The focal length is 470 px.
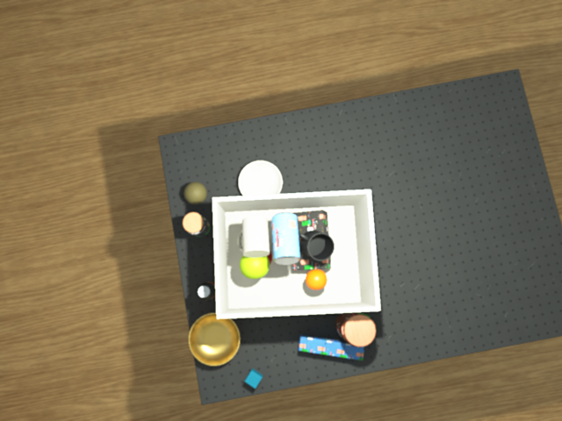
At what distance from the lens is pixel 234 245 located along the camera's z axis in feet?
4.581

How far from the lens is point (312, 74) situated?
7.647 feet

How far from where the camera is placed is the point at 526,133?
1456mm

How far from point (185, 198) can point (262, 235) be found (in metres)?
0.300

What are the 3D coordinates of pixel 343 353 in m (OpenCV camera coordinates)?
(0.173, 0.398, 1.317)

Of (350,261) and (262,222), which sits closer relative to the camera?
(262,222)

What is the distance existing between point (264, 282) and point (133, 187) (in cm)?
113.2

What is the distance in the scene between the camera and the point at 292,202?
4.195ft

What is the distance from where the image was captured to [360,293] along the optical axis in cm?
137.4

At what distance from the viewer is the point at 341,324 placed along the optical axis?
126.5cm

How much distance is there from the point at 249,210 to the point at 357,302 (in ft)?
1.351

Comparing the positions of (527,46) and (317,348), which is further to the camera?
(527,46)

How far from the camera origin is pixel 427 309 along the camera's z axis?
1381 mm

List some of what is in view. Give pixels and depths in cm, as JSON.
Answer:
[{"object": "ball", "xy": [195, 193], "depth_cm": 135.2}, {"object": "bowl", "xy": [213, 339], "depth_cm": 135.8}, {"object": "mug", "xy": [254, 237], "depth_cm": 120.2}, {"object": "block", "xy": [253, 378], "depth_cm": 131.4}]

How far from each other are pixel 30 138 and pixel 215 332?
5.071ft

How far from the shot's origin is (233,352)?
1.332 meters

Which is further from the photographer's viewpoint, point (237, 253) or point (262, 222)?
point (237, 253)

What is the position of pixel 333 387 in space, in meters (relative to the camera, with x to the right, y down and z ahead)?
(0.233, 0.794, 2.132)
